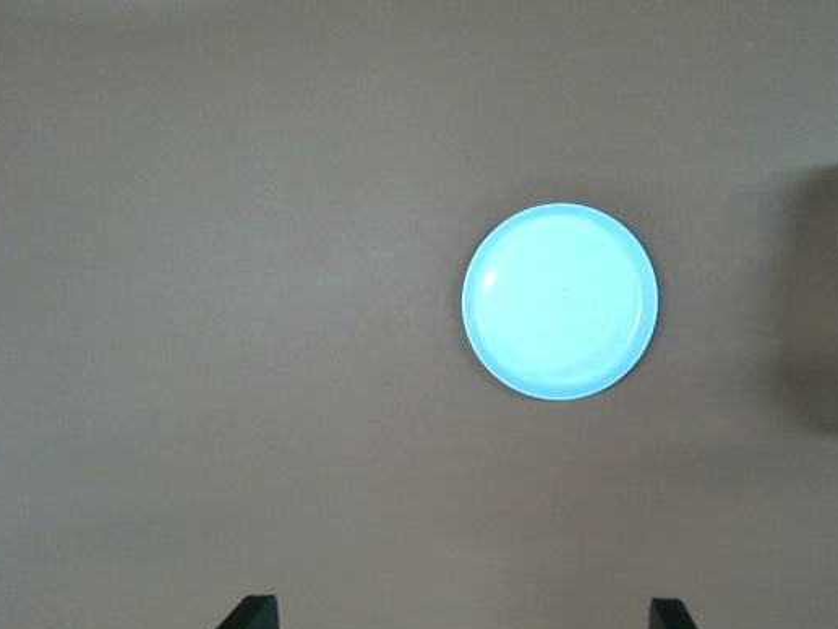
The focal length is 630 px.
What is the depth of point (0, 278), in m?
0.649
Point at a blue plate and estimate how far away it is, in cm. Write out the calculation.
Pixel: (560, 300)
Endpoints: (490, 370), (629, 232)
Apparent span = √((629 − 490)² + (370 − 232)²) = 196 px
Physical span ≈ 18.5 cm
Depth = focal length × physical span / apparent span = 630 × 18.5 / 196 = 59.5 cm
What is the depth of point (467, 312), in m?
0.607
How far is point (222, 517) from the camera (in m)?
0.670
